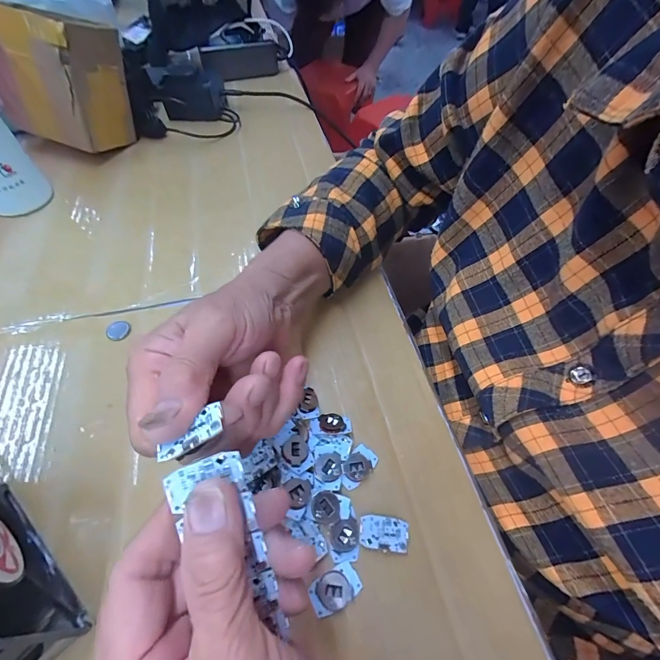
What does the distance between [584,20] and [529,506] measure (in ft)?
0.953

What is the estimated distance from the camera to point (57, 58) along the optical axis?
352 mm

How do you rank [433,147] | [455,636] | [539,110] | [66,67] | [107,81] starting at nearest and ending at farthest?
[539,110]
[455,636]
[433,147]
[66,67]
[107,81]

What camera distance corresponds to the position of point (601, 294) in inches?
7.52

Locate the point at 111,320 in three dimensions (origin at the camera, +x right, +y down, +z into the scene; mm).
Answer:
(-195, -8, 302)

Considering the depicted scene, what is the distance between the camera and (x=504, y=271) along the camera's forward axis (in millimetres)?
243

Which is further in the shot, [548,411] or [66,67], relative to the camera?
[66,67]

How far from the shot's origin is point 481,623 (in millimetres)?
228

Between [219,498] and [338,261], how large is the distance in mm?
196

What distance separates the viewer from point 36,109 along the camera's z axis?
0.406m

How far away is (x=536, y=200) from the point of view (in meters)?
0.217

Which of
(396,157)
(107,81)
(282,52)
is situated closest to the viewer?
(396,157)

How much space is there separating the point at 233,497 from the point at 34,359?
0.255m

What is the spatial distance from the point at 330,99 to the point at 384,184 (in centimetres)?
114.9

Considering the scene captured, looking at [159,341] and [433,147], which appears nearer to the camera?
[159,341]

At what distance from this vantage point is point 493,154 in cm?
22.6

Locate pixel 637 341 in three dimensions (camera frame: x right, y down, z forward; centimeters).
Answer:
(15.3, 0.6, 16.8)

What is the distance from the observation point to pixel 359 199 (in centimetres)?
29.9

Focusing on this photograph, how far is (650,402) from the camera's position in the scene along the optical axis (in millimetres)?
183

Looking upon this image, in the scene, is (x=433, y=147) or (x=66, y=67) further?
(x=66, y=67)

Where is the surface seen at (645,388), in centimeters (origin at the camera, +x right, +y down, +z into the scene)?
(17.1, 3.2, 18.3)

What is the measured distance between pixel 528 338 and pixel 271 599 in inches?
8.53

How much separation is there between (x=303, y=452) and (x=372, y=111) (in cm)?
135.5
